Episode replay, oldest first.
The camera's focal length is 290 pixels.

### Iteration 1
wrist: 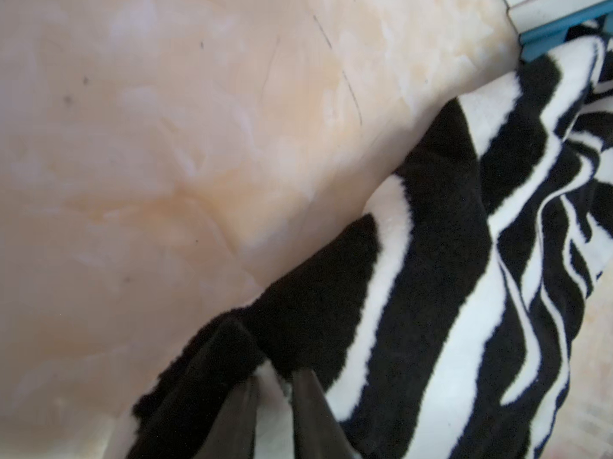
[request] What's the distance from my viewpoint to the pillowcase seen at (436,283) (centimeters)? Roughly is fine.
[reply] 14 cm

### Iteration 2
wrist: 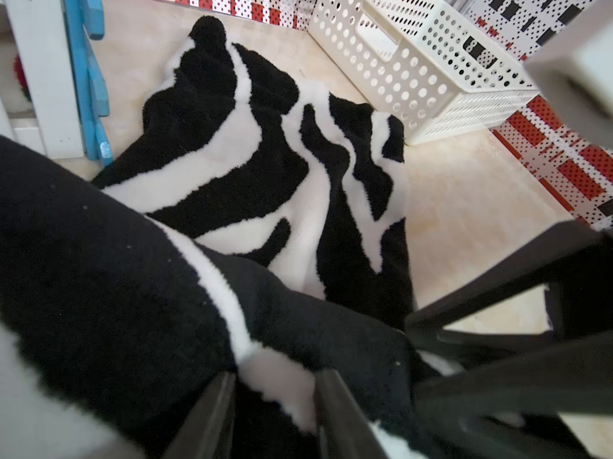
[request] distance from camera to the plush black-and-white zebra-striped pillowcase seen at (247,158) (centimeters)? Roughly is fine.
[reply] 22 cm
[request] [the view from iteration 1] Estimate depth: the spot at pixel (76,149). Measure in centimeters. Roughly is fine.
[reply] 8 cm
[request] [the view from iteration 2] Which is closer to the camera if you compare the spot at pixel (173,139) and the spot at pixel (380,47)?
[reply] The spot at pixel (173,139)

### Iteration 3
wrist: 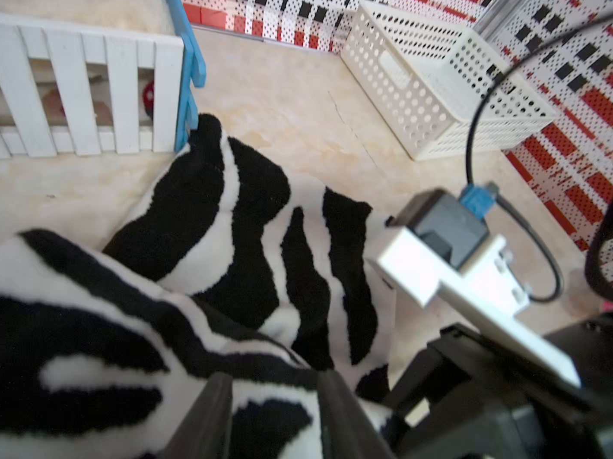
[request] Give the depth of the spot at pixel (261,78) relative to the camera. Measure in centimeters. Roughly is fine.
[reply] 39 cm
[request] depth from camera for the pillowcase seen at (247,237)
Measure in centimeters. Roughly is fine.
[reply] 25 cm
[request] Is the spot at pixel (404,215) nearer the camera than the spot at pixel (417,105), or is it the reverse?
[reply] The spot at pixel (404,215)
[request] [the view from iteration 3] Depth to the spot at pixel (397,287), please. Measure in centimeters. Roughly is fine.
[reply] 14 cm

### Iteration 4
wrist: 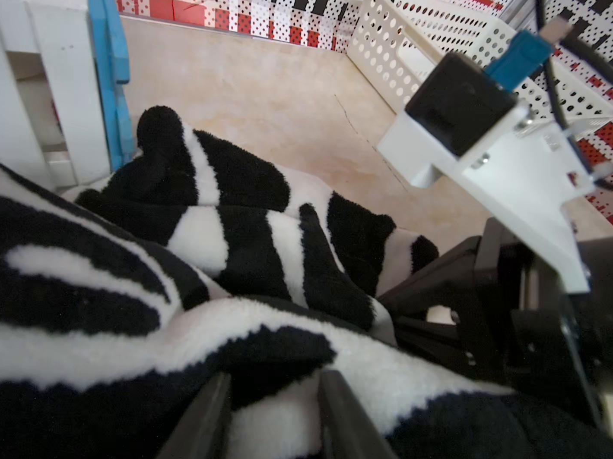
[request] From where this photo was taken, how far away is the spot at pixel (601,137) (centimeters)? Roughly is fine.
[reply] 51 cm
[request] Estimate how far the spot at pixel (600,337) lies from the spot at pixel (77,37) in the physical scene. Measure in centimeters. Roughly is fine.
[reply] 23 cm
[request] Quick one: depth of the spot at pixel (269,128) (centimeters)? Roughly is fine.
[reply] 27 cm
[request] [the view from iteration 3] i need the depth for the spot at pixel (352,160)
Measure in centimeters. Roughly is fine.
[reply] 39 cm
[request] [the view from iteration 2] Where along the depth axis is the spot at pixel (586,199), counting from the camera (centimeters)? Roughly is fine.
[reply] 55 cm

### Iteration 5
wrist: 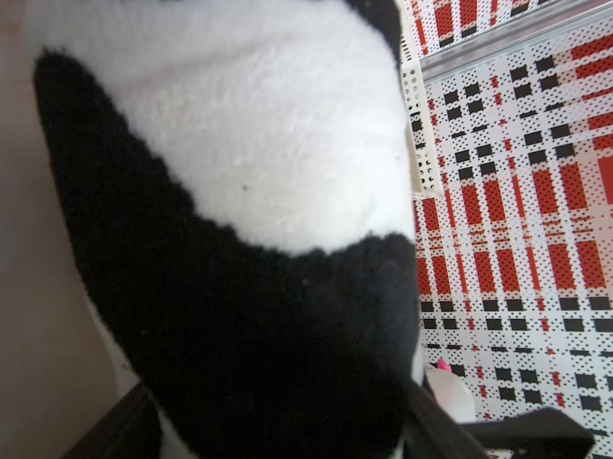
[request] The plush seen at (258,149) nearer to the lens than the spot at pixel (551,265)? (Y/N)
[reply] Y

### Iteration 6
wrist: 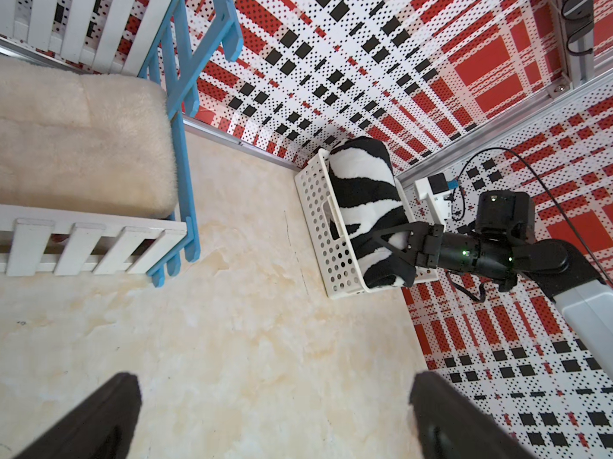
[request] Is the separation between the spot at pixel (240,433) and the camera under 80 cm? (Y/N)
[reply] Y
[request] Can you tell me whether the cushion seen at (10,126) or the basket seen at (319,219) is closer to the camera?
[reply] The cushion
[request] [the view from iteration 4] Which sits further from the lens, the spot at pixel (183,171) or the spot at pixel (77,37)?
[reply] The spot at pixel (183,171)
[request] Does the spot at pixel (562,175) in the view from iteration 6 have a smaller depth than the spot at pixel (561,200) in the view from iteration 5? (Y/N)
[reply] N
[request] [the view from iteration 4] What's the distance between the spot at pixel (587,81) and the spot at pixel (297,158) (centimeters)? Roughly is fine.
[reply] 54 cm
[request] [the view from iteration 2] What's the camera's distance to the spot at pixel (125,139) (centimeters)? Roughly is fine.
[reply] 19 cm
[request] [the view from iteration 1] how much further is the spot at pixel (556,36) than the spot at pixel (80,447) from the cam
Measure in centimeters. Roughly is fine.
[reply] 12 cm
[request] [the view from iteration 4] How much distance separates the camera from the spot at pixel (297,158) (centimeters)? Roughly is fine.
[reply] 27 cm
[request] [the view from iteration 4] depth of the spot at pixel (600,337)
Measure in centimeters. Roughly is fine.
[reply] 12 cm
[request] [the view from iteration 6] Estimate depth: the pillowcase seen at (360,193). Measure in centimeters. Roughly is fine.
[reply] 52 cm
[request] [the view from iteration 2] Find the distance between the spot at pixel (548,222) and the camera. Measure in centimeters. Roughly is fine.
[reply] 45 cm
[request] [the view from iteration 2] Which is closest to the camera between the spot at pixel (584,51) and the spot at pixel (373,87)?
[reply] The spot at pixel (584,51)
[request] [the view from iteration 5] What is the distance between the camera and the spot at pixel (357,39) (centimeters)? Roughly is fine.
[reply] 7 cm
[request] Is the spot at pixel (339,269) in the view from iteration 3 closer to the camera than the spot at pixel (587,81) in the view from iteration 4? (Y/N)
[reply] Y
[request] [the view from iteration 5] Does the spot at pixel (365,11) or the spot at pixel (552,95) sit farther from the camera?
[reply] The spot at pixel (552,95)
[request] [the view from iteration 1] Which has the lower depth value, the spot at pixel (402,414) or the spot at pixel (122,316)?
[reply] The spot at pixel (122,316)
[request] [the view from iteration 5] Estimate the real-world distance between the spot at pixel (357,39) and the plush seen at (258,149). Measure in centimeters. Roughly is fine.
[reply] 3 cm
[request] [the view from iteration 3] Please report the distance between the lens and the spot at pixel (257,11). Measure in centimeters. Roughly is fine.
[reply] 46 cm
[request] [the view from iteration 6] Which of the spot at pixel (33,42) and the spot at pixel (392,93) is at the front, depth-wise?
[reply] The spot at pixel (33,42)
